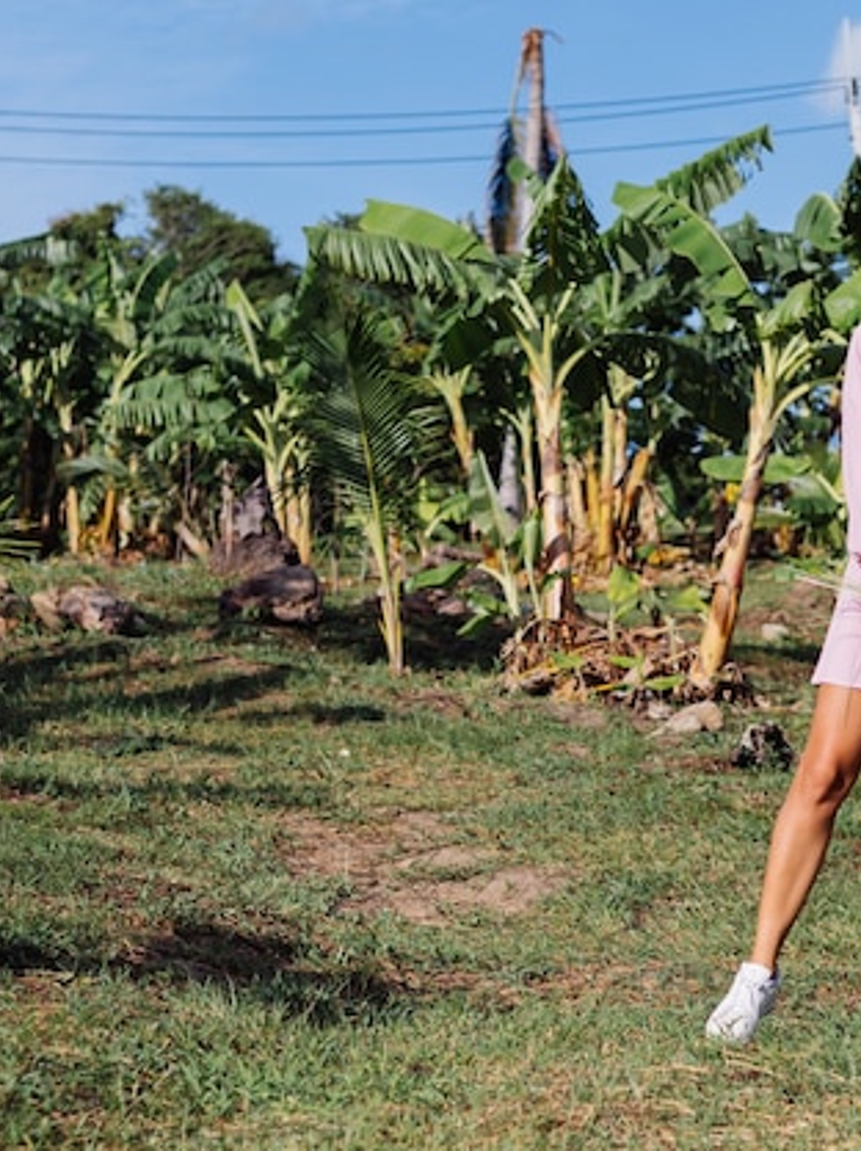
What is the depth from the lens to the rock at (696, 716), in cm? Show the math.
Opposite edges: (660, 726), (724, 717)
Actual size parallel to the image plane: about 37.3 cm
Size in the image = sqrt((724 - 660)^2 + (726 - 717)^2) = 65 px
Focal length: about 1980 px
Depth = focal length * actual size / size in the image = 1980 * 37.3 / 65 = 1136.2 cm
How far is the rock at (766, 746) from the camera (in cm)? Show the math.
Opposite edges: (731, 756), (794, 756)
Actual size parallel to the image plane: about 32.7 cm
Size in the image = 794 - 731 = 63 px
Depth = focal length * actual size / size in the image = 1980 * 32.7 / 63 = 1027.7 cm
